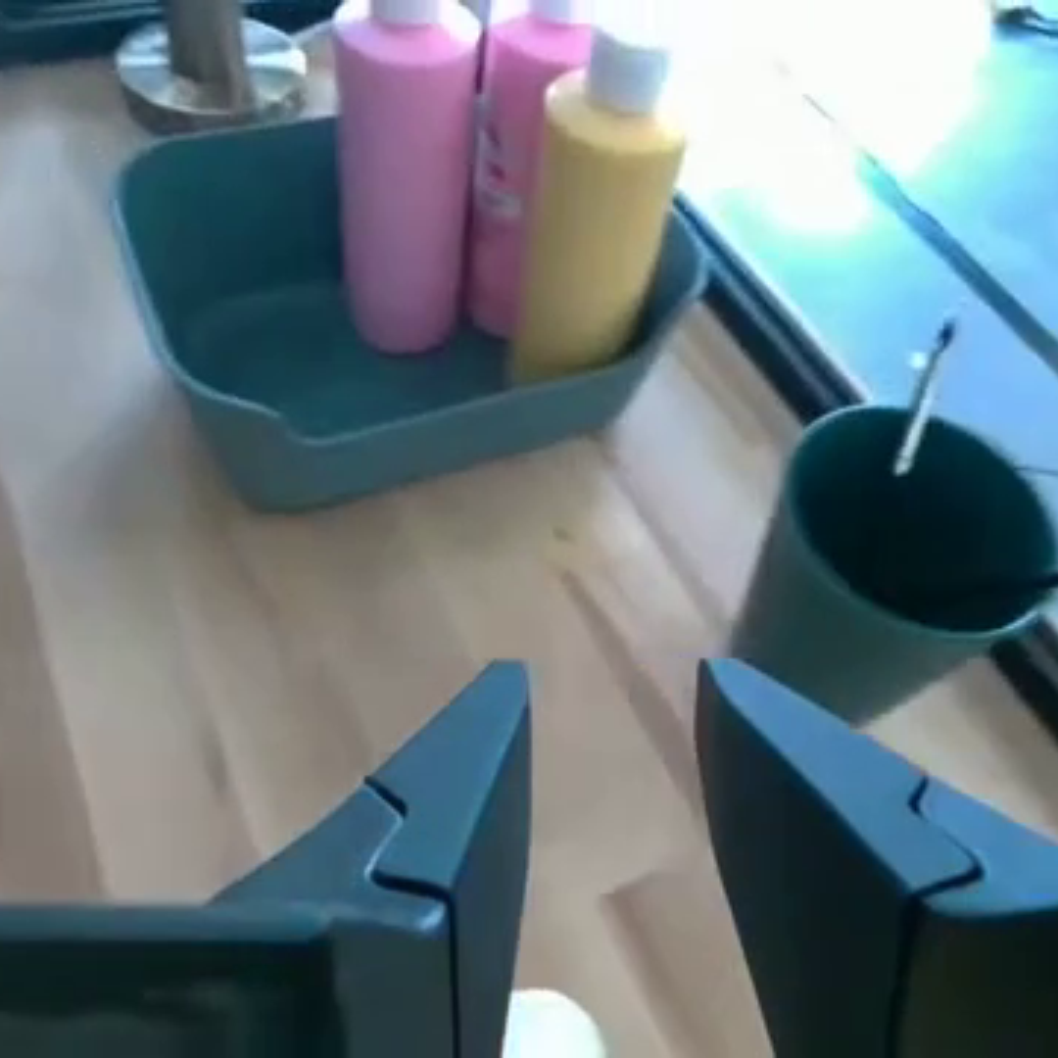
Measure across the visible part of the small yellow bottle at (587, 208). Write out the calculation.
True size ~ 4.5 cm
Opposite edges: (537, 201), (665, 219)
Size in the image = sqrt((665 - 537)**2 + (219 - 201)**2) = 129 px
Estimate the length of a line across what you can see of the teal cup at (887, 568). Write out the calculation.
True size ~ 7.4 cm
Opposite edges: (771, 526), (1036, 622)
Size in the image = sqrt((1036 - 771)**2 + (622 - 526)**2) = 282 px
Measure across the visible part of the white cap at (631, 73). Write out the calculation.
True size ~ 2.3 cm
Opposite edges: (591, 64), (665, 81)
Size in the image = sqrt((665 - 591)**2 + (81 - 64)**2) = 76 px
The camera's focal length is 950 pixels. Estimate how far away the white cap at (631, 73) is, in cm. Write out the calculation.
Depth = focal length * true size / size in the image = 950 * 2.3 / 76 = 28.8 cm
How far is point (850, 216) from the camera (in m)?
1.969
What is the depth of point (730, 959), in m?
0.294
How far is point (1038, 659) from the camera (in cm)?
35.2
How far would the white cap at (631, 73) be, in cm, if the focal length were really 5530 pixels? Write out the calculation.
Depth = focal length * true size / size in the image = 5530 * 2.3 / 76 = 167.4 cm
